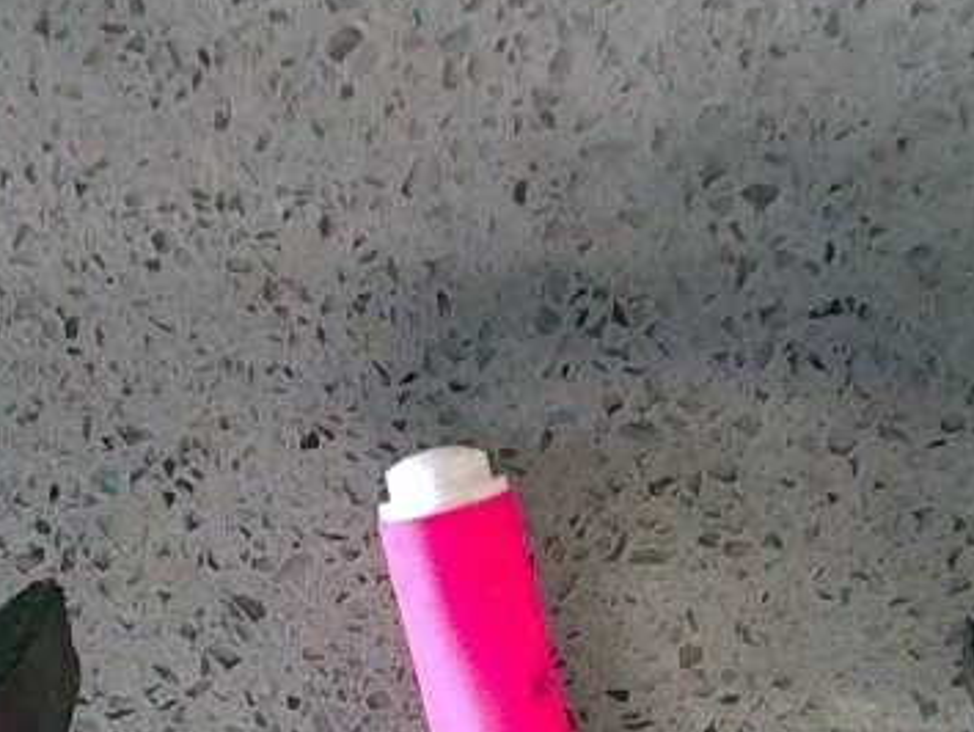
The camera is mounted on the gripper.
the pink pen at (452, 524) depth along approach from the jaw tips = 0.018 m
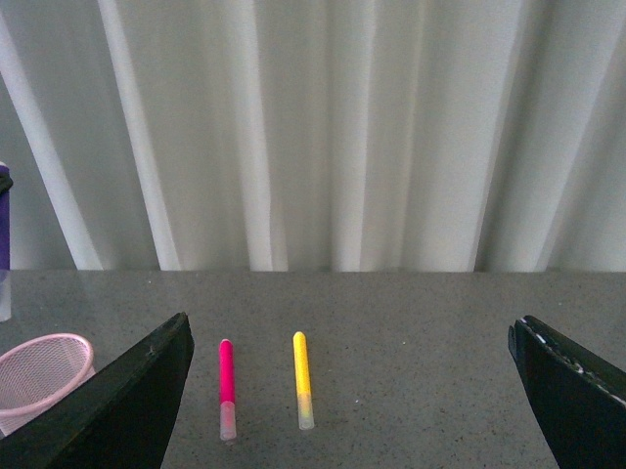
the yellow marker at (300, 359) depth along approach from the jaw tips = 0.257 m
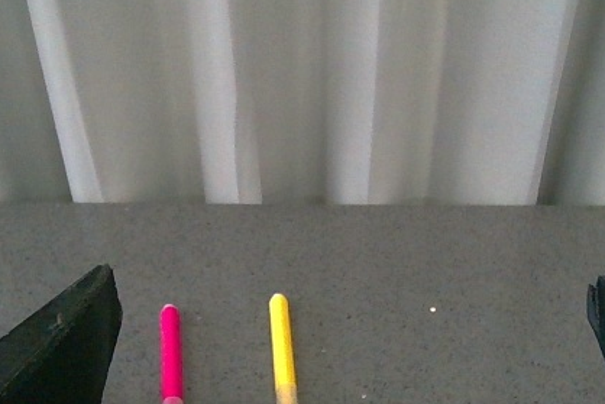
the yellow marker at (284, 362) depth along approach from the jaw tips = 0.228 m
